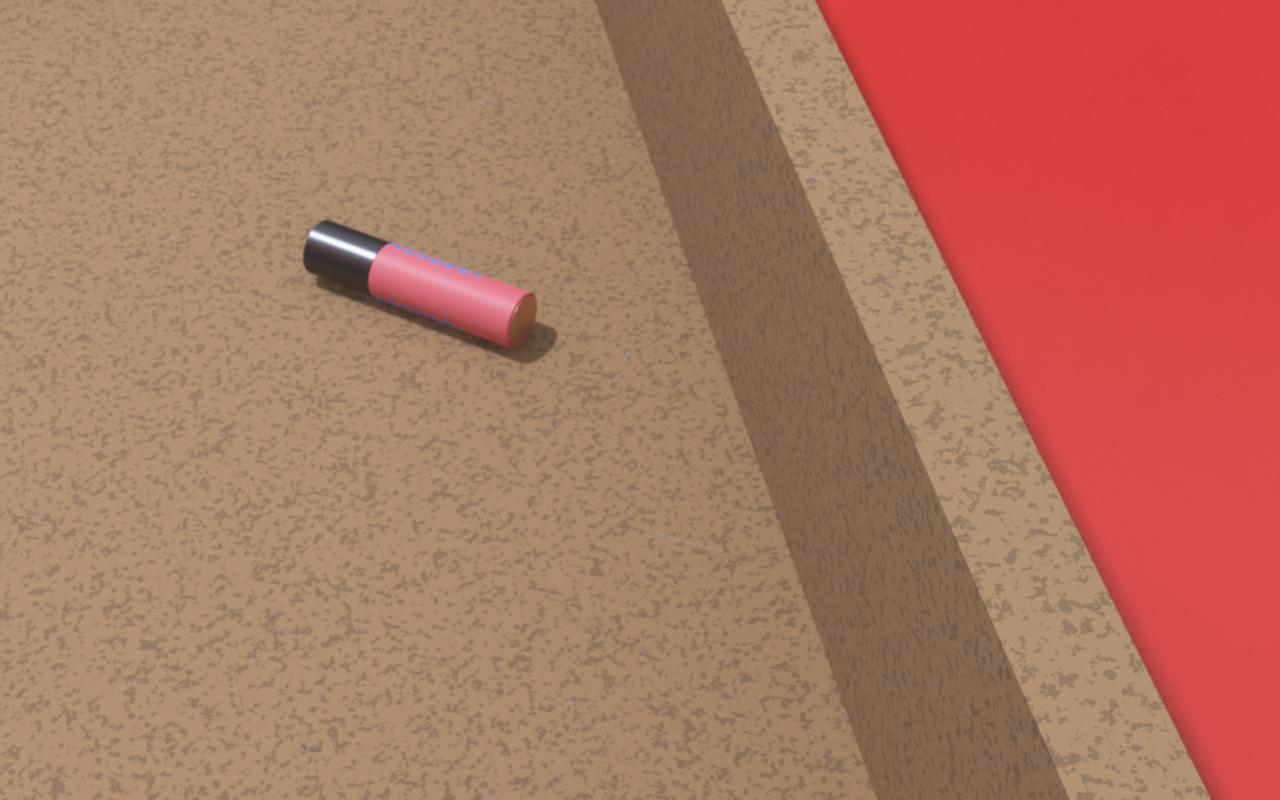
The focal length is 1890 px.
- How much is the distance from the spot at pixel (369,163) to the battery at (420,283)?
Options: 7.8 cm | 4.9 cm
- 4.9 cm
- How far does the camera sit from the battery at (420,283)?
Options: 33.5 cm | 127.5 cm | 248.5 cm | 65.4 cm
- 33.5 cm
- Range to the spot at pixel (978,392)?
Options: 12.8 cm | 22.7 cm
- 22.7 cm
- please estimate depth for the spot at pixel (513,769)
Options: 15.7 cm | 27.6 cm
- 27.6 cm
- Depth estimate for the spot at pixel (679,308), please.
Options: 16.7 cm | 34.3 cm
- 34.3 cm
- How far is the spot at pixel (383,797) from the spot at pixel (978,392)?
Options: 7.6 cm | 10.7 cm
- 10.7 cm
